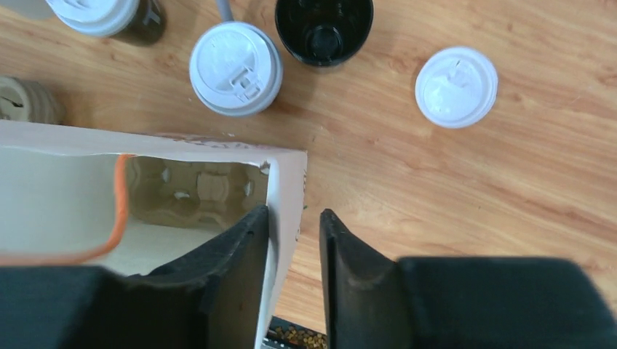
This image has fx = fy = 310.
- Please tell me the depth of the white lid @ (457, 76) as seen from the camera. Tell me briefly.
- 37.0 centimetres or so.
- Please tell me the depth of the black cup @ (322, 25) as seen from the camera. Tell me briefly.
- 36.6 centimetres or so.
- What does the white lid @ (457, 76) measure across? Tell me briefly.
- Looks like 9.1 centimetres.
